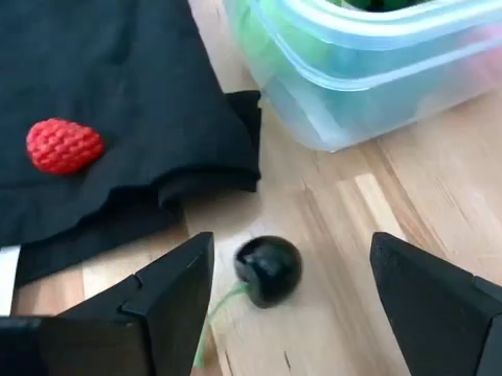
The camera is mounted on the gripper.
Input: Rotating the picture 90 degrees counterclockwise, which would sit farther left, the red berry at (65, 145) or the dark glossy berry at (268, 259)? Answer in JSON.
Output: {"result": "the red berry"}
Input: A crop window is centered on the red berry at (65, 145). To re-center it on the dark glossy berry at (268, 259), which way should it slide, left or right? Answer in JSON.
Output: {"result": "right"}
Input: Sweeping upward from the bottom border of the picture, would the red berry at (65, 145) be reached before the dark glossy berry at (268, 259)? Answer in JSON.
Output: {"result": "no"}
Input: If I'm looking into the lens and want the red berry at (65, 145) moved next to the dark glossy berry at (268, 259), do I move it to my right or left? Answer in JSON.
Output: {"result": "left"}
